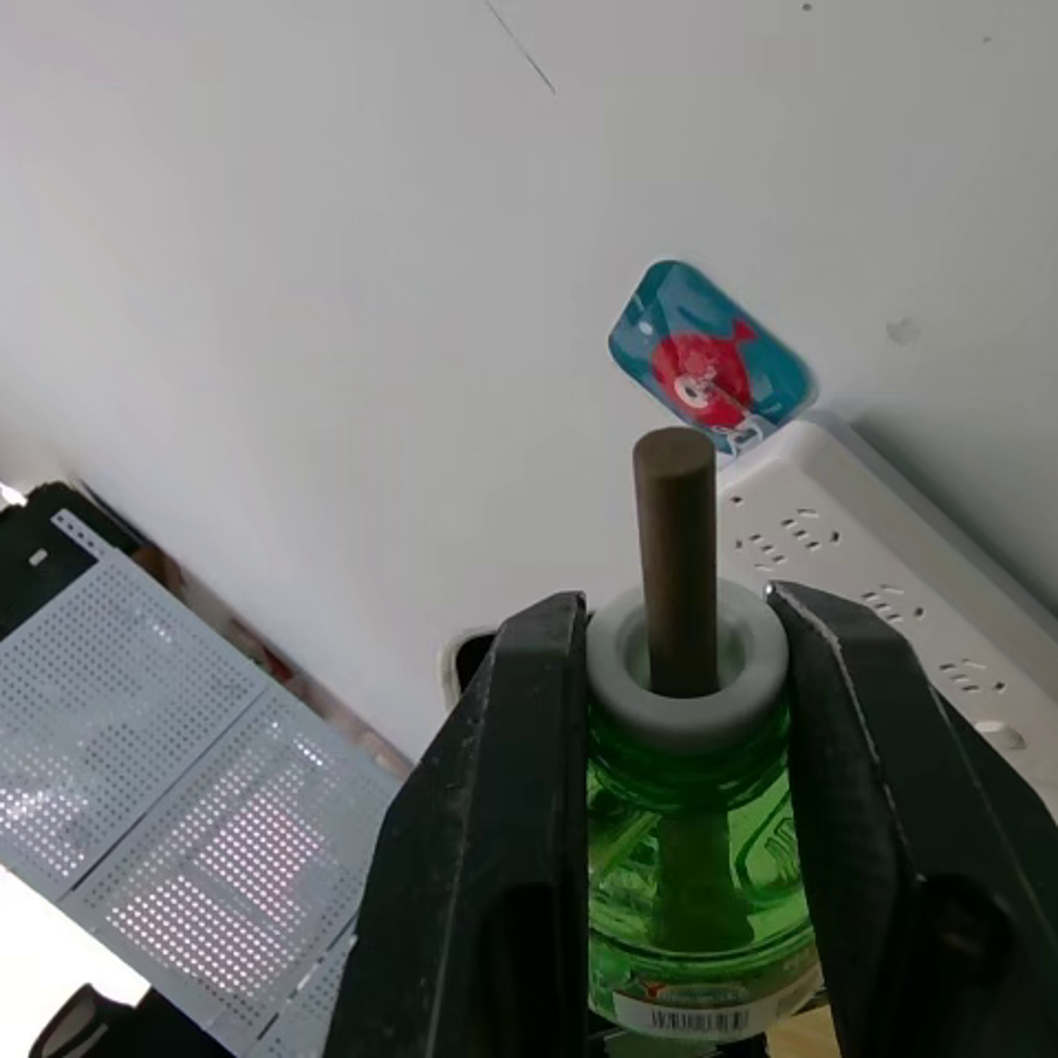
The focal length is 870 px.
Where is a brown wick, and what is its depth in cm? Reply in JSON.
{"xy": [671, 554], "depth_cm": 7.9}
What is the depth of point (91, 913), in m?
0.966
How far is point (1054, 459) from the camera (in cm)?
26.4
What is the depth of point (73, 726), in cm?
97.8
